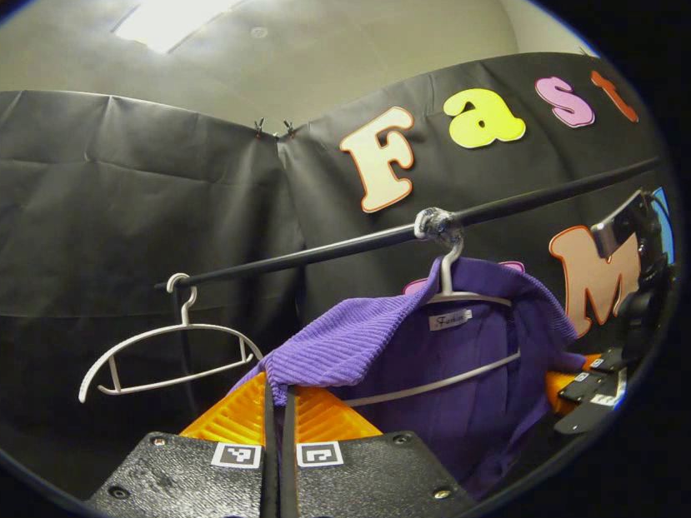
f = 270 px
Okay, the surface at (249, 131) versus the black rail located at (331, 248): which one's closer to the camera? The black rail located at (331, 248) is in front.
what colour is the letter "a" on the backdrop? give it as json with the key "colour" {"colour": "yellow"}
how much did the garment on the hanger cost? can't tell from the photo
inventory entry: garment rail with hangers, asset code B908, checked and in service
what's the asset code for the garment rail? B908
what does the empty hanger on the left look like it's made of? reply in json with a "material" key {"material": "plastic"}
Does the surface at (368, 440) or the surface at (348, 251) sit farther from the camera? Looks like the surface at (348, 251).
